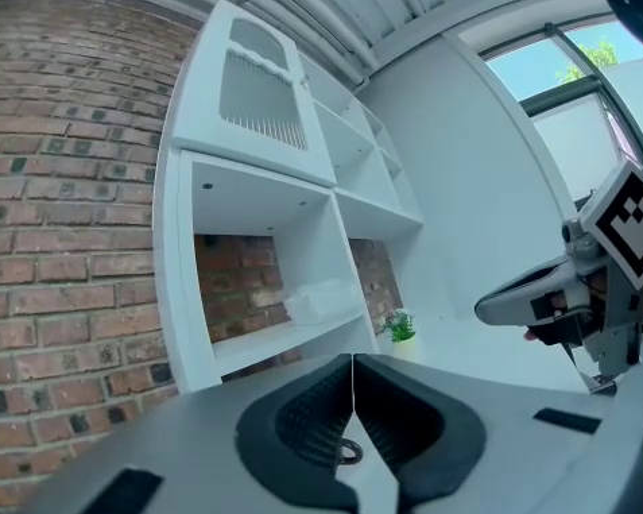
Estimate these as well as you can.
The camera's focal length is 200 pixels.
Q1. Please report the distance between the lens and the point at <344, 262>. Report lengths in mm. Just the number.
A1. 380

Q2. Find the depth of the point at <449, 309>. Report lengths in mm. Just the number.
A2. 850

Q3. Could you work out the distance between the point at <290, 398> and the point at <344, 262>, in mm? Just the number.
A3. 322

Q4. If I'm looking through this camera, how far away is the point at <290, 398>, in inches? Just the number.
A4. 2.6

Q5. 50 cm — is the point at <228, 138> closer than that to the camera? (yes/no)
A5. yes

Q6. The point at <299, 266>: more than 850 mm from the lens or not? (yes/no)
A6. no

